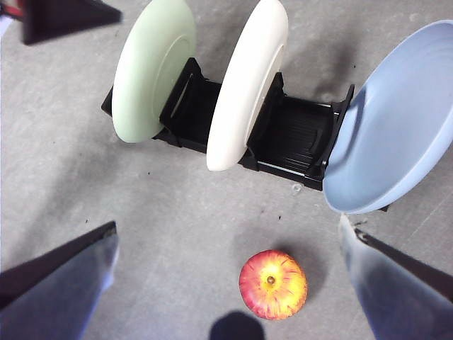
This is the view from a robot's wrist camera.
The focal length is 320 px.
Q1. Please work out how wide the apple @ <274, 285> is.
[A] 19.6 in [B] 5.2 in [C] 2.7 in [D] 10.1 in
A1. [C] 2.7 in

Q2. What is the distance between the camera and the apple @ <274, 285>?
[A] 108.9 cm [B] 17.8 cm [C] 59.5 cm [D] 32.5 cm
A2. [D] 32.5 cm

